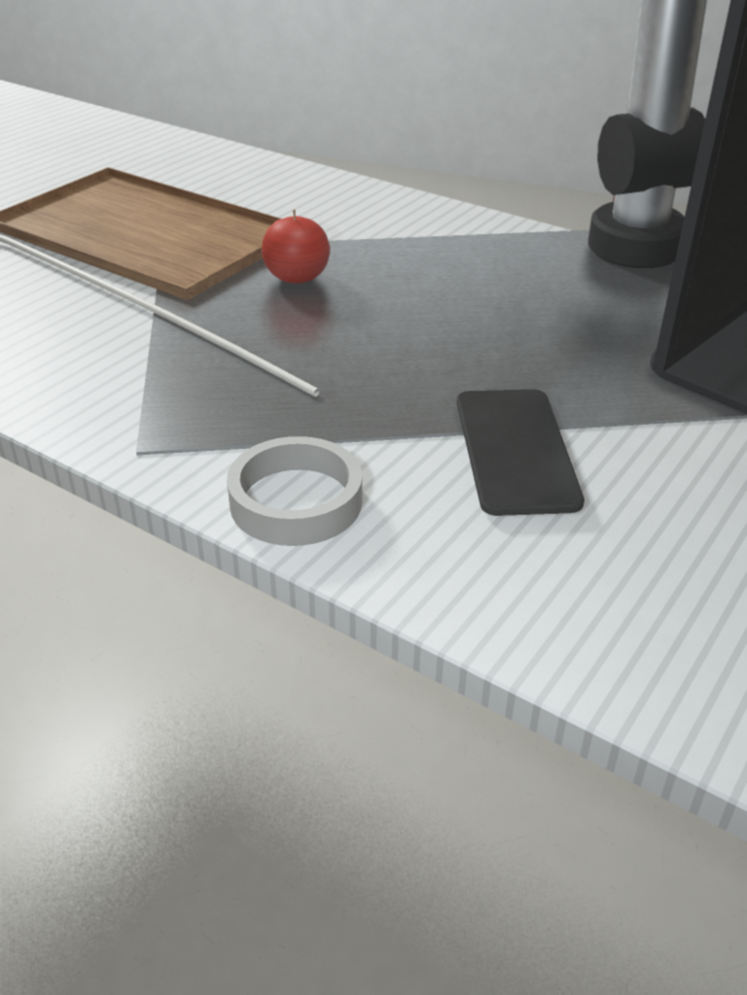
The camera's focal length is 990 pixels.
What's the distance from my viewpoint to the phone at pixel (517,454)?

73 centimeters.

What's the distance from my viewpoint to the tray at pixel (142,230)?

105 centimeters.

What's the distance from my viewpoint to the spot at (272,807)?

158 centimeters.

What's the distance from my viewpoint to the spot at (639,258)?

98 centimeters.

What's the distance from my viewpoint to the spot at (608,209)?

102 centimeters.

